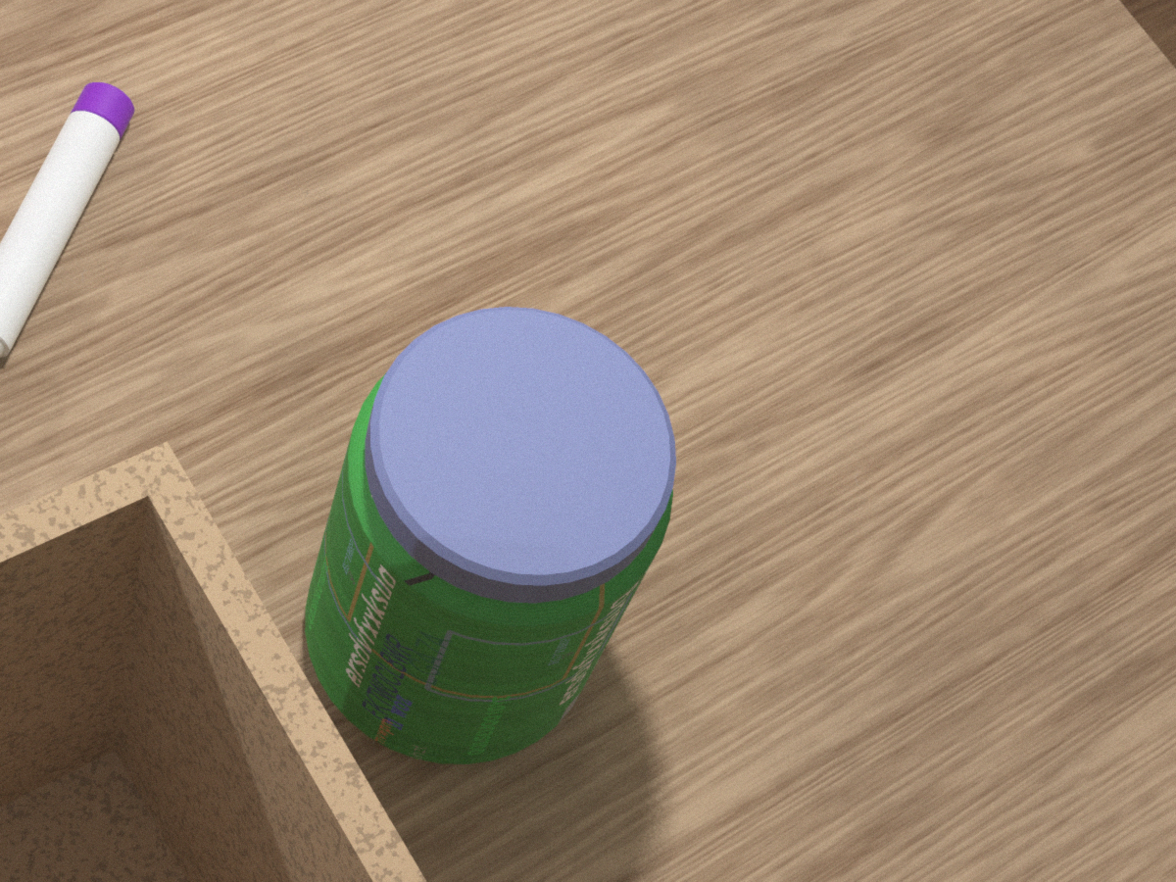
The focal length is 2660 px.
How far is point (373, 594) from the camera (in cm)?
68.8
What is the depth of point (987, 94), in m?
0.913
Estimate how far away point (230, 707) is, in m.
0.611
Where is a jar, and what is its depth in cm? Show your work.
Pixel: (487, 533)
Edges: (344, 459), (624, 611)
Apparent size = sqrt((624 - 344)**2 + (611 - 459)**2) = 319 px
Physical size ~ 8.3 cm
Distance = focal length * physical size / apparent size = 2660 * 8.3 / 319 = 69.2 cm
